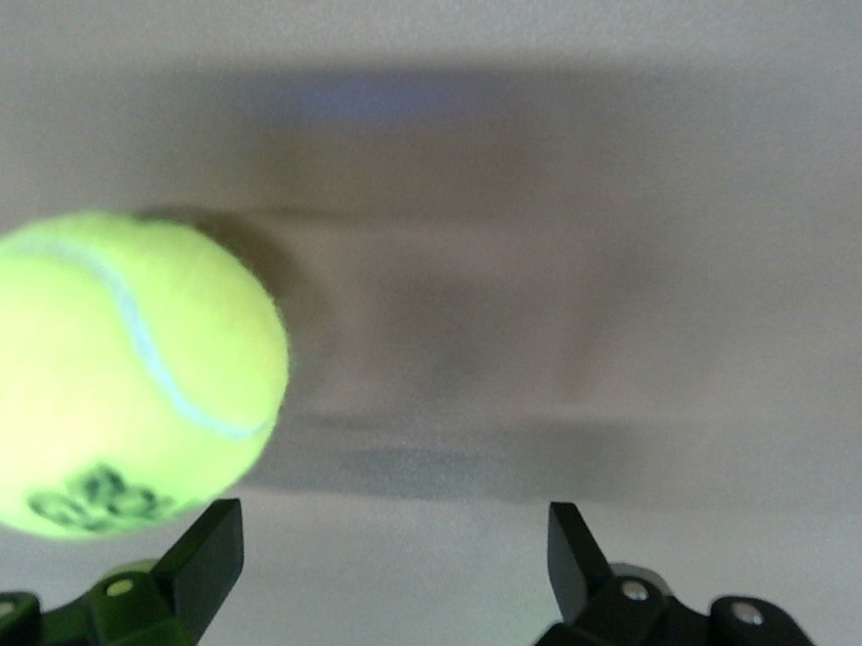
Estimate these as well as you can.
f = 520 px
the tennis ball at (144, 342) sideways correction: Left: 4.6cm
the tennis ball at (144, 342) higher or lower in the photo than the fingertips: Higher
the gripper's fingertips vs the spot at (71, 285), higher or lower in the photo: Lower
